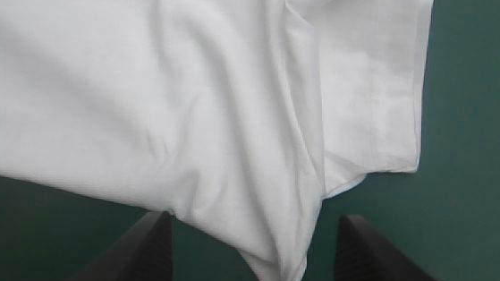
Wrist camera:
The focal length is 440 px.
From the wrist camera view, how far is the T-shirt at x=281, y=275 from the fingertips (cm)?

Around 12.3 centimeters, I'd say.

